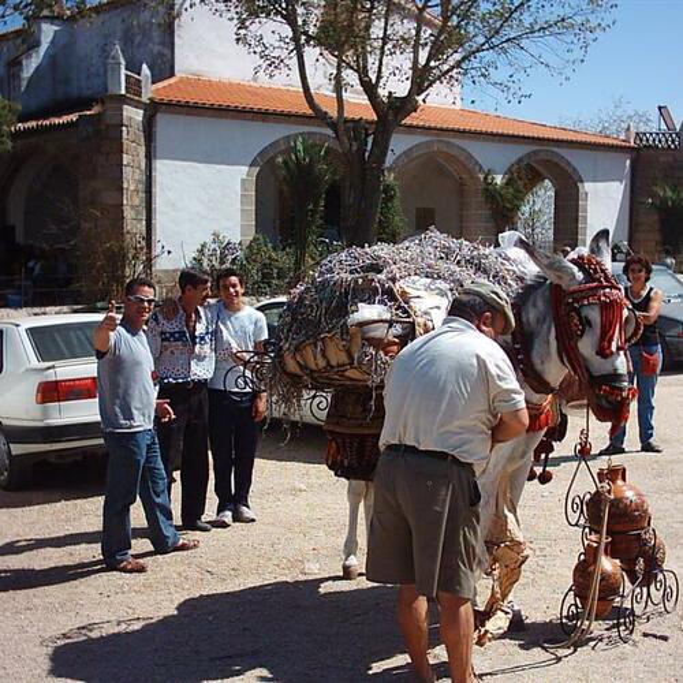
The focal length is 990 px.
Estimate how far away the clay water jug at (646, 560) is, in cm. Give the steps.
Opposite edges: (658, 534), (631, 583)
Real size ≈ 28.7 cm
Size in the image = √((658 - 631)² + (583 - 534)²) = 56 px
Depth = focal length × real size / size in the image = 990 × 28.7 / 56 = 507.4 cm
